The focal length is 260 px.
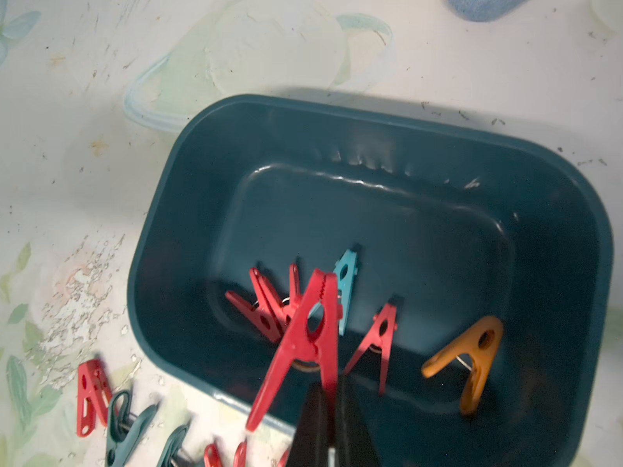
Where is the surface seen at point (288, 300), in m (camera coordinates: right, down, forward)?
(-0.018, 0.050, 0.207)

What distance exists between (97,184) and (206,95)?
143 millimetres

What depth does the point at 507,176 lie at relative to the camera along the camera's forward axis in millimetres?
147

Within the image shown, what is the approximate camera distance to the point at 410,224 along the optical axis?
7.67 inches

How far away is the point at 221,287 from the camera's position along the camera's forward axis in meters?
0.22

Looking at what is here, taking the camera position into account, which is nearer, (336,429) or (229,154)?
(336,429)

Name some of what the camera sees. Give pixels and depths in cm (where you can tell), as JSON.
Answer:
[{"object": "storage box", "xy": [158, 242], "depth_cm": 18.1}, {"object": "table", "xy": [69, 121], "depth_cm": 31.3}, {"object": "red clothespin", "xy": [305, 343]}]

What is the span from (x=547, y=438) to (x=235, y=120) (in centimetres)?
23.7

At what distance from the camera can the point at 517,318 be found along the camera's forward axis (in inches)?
6.30

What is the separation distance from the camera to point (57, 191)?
29.8cm

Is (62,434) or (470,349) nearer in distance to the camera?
(470,349)

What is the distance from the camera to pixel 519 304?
0.532ft

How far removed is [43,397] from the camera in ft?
0.83

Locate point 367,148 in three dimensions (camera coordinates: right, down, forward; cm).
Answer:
(3.8, -5.2, 17.5)

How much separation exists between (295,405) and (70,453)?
242mm

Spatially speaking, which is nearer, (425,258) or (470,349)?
(470,349)

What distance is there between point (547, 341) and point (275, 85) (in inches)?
10.65

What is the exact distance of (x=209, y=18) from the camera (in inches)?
11.38
